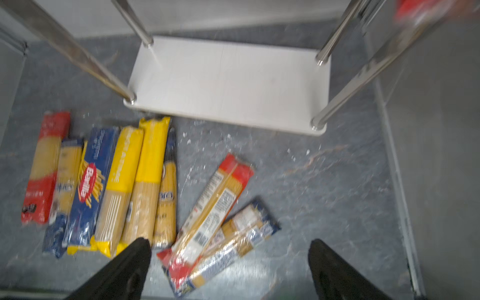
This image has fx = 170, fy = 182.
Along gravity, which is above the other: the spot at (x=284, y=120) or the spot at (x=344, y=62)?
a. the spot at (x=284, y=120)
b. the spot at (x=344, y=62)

a. the spot at (x=284, y=120)

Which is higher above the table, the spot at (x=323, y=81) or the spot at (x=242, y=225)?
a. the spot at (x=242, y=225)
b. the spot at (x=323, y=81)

b. the spot at (x=323, y=81)

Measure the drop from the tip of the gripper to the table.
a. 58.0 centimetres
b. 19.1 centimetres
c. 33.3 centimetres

c. 33.3 centimetres

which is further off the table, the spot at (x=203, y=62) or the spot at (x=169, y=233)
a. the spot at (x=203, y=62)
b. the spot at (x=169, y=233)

a. the spot at (x=203, y=62)

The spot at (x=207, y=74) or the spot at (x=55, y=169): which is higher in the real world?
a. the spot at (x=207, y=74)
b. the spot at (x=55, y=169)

a. the spot at (x=207, y=74)

